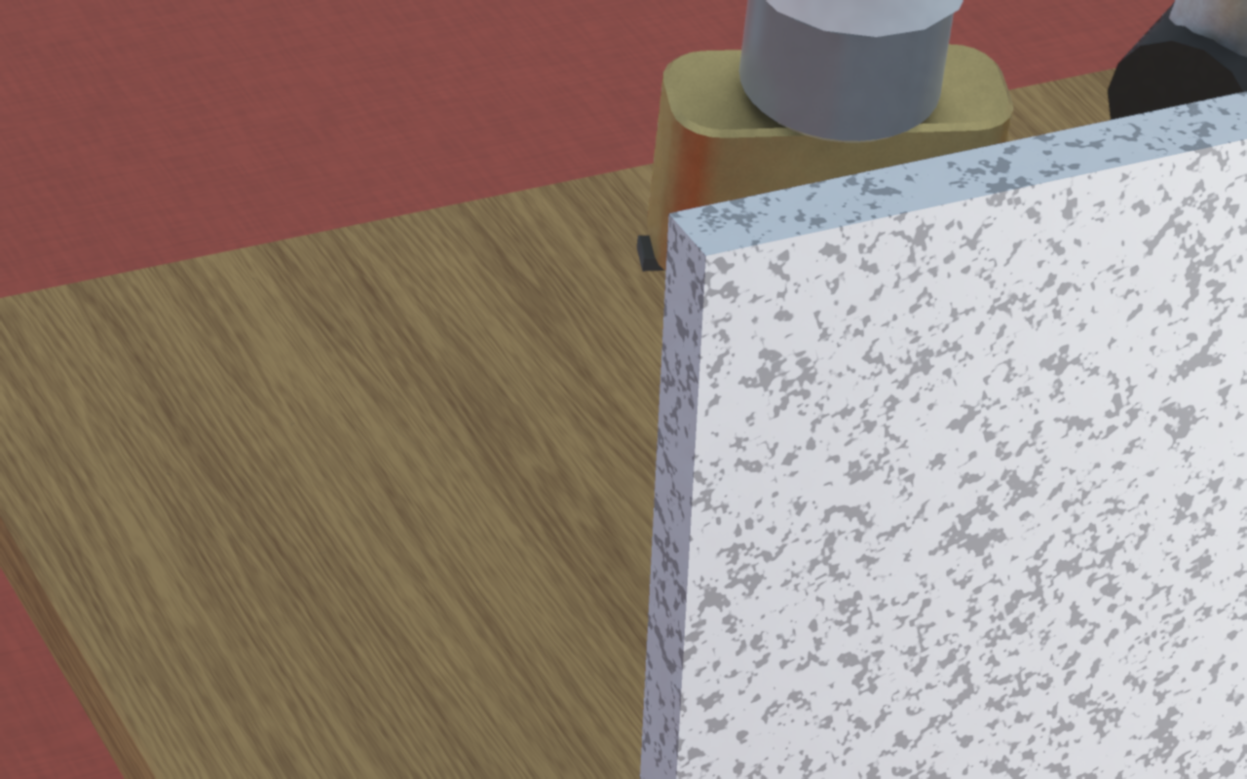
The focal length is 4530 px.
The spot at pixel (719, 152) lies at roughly 140 centimeters from the camera.
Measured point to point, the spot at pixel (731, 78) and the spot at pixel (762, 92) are 2 centimeters apart.
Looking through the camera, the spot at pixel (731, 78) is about 142 centimeters away.
